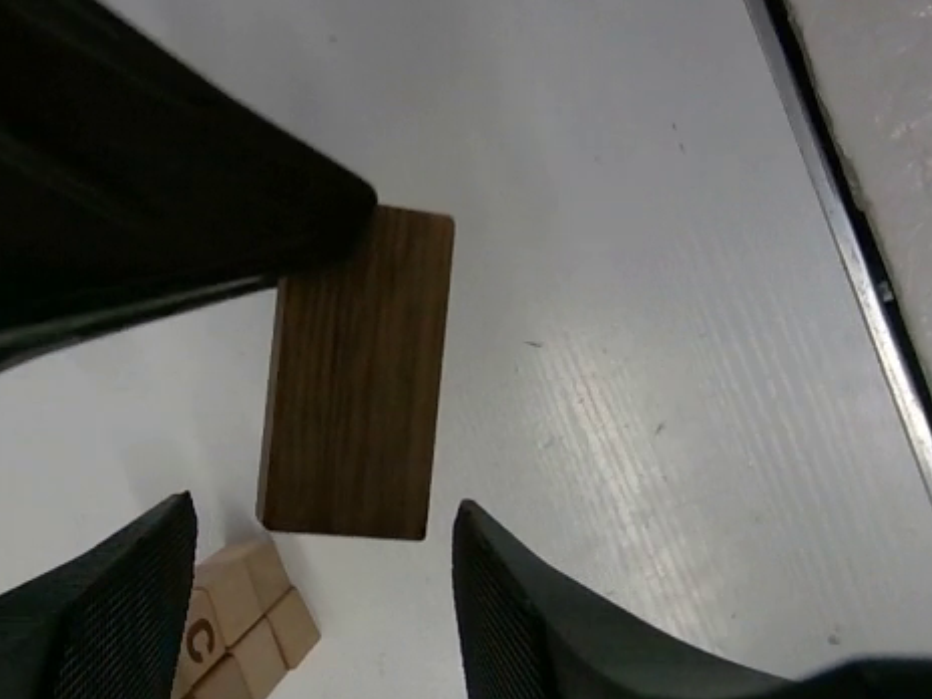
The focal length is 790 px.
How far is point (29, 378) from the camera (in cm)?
43.1
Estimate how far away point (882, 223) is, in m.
0.26
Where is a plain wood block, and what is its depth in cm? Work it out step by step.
Position in the image: (258, 653)
Edge pixels: (247, 633), (274, 687)
Apparent span = √((274 − 247)² + (687 − 633)²) = 60 px
True span ≈ 2.8 cm
Distance = focal length × true span / apparent span = 790 × 2.8 / 60 = 36.9 cm
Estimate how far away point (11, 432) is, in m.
0.45
